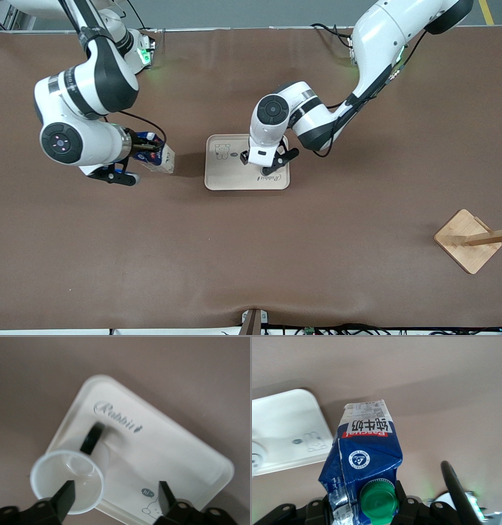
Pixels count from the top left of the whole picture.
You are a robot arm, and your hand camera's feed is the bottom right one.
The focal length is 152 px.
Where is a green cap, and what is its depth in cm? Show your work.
Pixel: (377, 500)
Endpoints: (361, 507), (396, 497)
Span in the image = sqrt((396 - 361)**2 + (507 - 497)**2) = 36 px
Physical span ~ 3.1 cm
Distance from the camera = focal length * physical span / span in the image = 152 * 3.1 / 36 = 13.1 cm
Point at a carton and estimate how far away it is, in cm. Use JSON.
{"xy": [365, 454], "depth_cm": 13.2}
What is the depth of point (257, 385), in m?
0.353
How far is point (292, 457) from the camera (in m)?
0.462
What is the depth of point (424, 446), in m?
0.478
